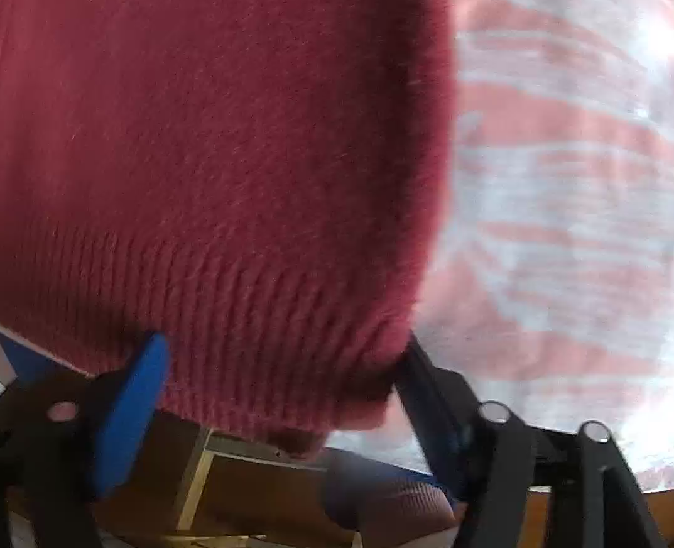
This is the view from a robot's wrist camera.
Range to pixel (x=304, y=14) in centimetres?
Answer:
10.2 cm.
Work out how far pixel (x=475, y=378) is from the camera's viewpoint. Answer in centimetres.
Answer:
12.7 cm.
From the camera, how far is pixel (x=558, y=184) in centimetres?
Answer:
11.1 cm.
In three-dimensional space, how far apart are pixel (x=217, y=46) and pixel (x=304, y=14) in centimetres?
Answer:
3.1 cm.
